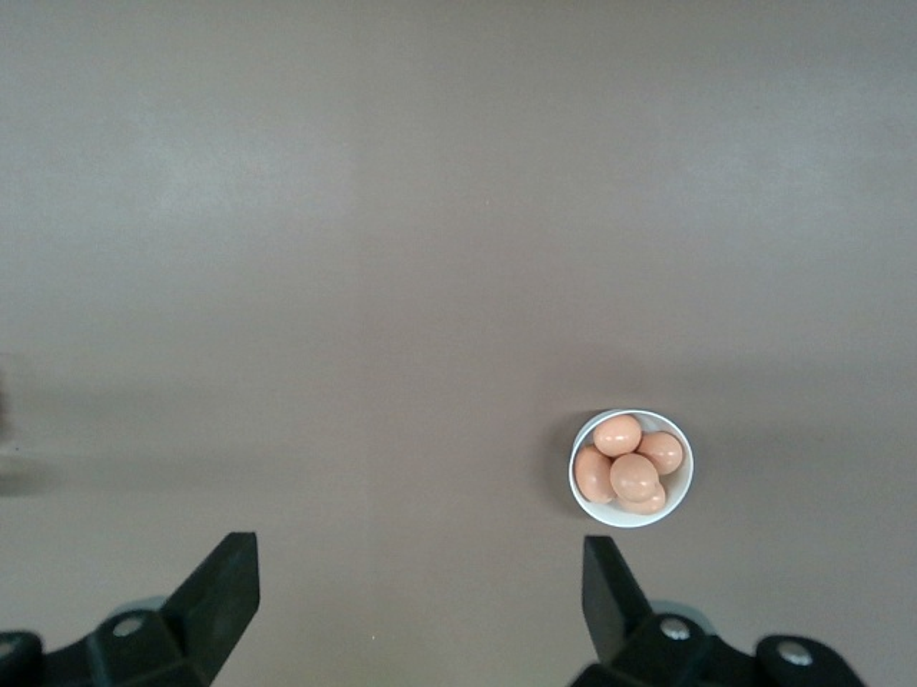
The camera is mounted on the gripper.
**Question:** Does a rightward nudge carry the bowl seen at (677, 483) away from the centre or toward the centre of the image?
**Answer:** away from the centre

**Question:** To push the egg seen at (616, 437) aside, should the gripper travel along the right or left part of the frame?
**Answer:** right

